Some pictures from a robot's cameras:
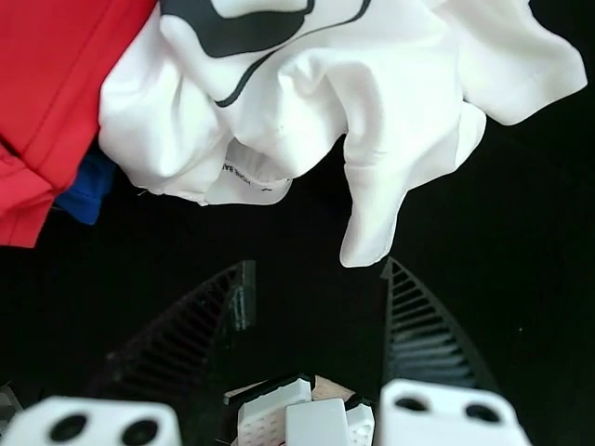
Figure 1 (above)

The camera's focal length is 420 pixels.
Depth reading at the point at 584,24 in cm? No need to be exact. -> 21 cm
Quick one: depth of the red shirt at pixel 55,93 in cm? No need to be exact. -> 14 cm
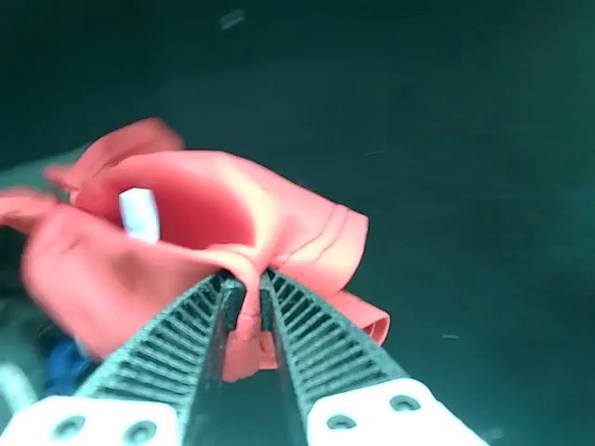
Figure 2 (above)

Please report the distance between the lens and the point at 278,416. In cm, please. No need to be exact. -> 34 cm
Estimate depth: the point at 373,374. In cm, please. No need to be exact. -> 9 cm
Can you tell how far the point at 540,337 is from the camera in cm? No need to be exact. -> 30 cm
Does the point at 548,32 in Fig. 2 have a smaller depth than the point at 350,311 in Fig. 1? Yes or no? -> no
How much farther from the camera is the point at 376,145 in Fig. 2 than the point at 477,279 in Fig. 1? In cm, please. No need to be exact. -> 8 cm
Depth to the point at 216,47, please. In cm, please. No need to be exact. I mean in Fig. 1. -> 14 cm
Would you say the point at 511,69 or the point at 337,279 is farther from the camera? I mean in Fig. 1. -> the point at 337,279
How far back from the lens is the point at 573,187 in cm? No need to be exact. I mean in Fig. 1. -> 25 cm
